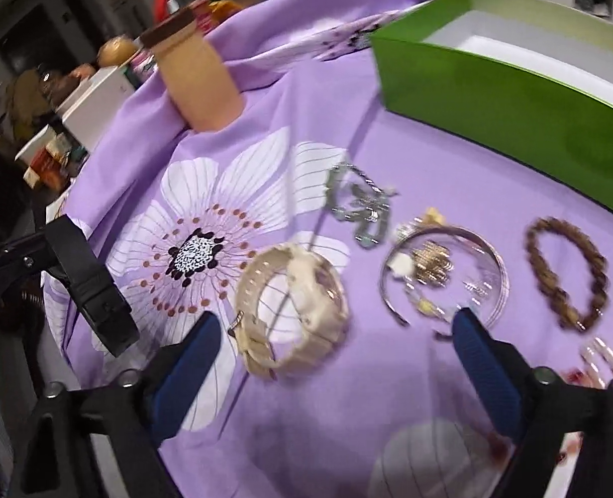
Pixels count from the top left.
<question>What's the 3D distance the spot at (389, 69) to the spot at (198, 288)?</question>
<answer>roughly 213mm</answer>
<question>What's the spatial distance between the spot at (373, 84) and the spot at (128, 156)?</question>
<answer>roughly 249mm</answer>
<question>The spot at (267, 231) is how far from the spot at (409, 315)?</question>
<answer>roughly 112mm</answer>
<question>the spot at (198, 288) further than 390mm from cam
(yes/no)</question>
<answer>no</answer>
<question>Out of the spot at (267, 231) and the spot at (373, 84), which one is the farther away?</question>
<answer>the spot at (373, 84)</answer>
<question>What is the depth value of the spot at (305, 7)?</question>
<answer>roughly 282mm</answer>
